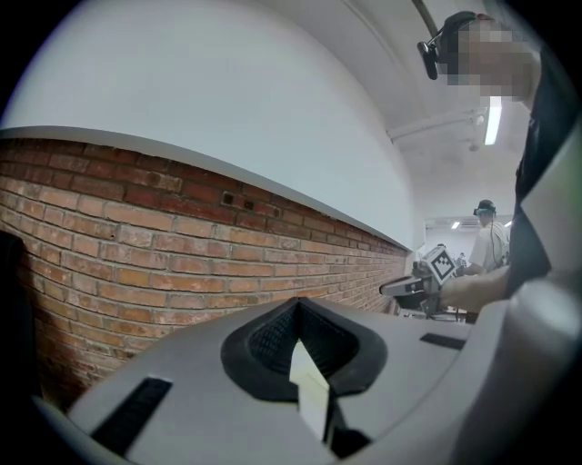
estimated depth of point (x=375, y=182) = 87.2 centimetres
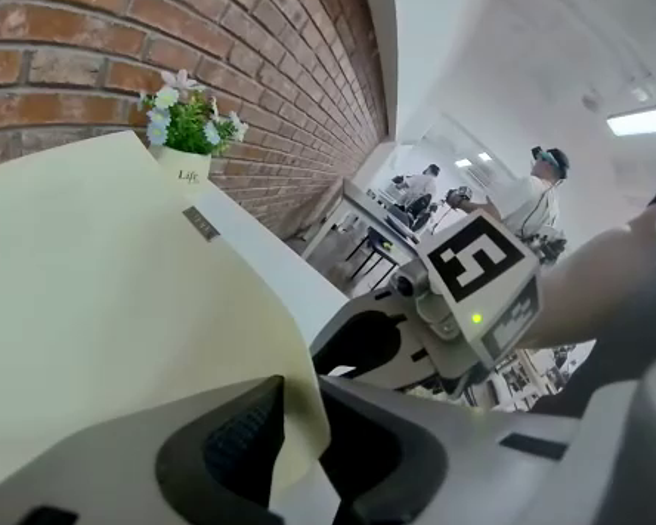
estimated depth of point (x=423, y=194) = 281.7 centimetres
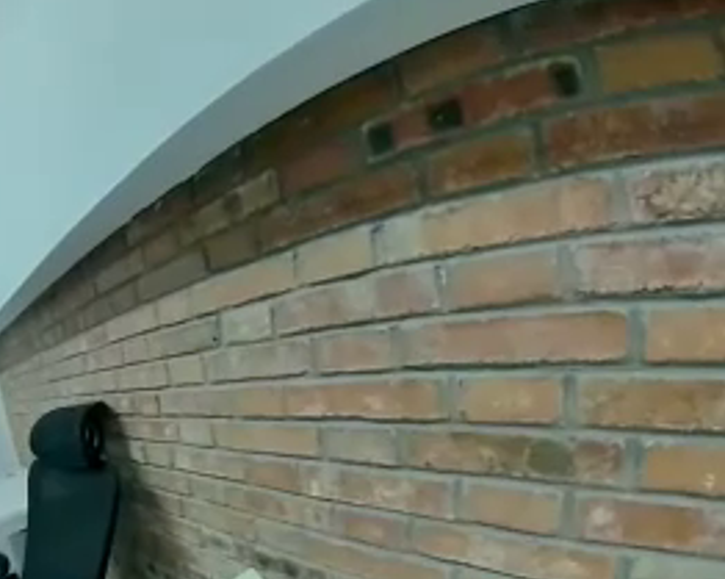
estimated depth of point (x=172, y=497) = 76.4 centimetres
